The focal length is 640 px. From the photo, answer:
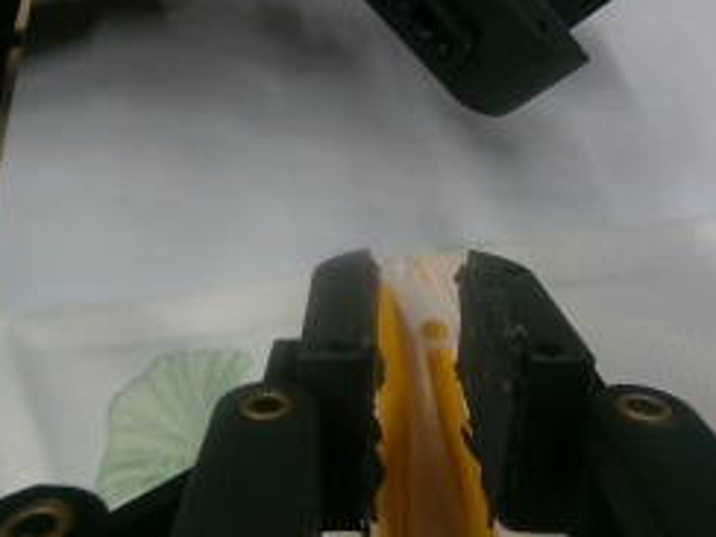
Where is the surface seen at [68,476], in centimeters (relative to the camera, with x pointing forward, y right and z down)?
(13.0, -6.0, 4.3)

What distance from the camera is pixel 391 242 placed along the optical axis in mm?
154

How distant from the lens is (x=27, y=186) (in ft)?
0.573

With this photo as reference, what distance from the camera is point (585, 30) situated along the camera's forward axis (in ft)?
0.615

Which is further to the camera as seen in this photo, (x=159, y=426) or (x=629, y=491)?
(x=159, y=426)

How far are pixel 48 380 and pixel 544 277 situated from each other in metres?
0.115

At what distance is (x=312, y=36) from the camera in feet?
0.644

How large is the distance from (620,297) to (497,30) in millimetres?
66

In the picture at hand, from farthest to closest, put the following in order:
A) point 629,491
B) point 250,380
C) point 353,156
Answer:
1. point 353,156
2. point 250,380
3. point 629,491

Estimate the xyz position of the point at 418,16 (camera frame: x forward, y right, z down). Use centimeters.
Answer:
(11.7, 1.1, -4.6)

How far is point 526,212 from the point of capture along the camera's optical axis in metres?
0.156

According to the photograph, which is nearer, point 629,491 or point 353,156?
point 629,491

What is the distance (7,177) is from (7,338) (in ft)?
0.174

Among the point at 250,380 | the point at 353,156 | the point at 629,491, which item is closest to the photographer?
the point at 629,491

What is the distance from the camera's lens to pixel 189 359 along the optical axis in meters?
0.142

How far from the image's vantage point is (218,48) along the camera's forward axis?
0.648 feet

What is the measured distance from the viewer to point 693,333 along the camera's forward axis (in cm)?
13.6

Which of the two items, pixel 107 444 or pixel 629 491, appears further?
pixel 107 444

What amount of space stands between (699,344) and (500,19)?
3.12 inches

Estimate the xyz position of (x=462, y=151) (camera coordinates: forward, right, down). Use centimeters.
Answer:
(16.8, 2.7, -3.1)

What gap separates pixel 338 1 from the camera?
0.204 meters

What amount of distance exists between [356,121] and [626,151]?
71mm
